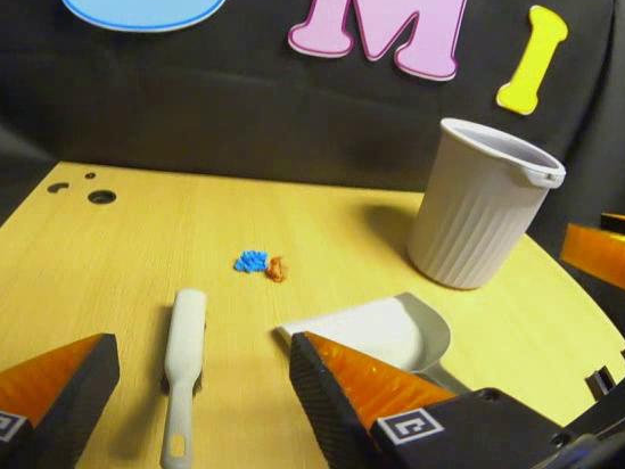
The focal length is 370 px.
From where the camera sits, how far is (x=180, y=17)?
38.0 centimetres

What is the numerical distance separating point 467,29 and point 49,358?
68.1 cm

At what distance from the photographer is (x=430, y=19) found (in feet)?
1.52

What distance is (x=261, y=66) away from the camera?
0.48 metres

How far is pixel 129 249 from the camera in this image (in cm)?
43.4

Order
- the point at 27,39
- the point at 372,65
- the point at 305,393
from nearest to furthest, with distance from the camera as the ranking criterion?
the point at 305,393 < the point at 27,39 < the point at 372,65

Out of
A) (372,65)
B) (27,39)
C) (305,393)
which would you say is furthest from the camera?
(372,65)

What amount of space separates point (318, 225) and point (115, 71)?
0.42m

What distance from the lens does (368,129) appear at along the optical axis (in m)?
0.61

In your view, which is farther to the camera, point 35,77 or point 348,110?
point 348,110

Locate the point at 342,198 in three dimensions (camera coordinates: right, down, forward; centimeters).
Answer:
(5.6, -7.4, 67.9)

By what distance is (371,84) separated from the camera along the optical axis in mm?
546

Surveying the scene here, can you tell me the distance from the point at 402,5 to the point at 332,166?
345mm

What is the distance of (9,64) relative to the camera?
345 mm

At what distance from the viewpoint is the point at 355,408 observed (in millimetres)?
96

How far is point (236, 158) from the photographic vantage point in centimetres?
60.2

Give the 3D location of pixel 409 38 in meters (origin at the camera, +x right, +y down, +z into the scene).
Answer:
(0.177, -0.330, 0.487)

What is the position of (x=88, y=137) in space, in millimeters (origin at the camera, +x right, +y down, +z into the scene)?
(-366, -178, 496)

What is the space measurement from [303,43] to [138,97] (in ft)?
0.89

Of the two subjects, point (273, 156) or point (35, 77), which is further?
point (273, 156)

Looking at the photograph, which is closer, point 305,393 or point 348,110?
point 305,393

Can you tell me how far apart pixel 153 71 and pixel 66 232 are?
302 millimetres

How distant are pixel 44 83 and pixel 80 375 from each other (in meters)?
0.55
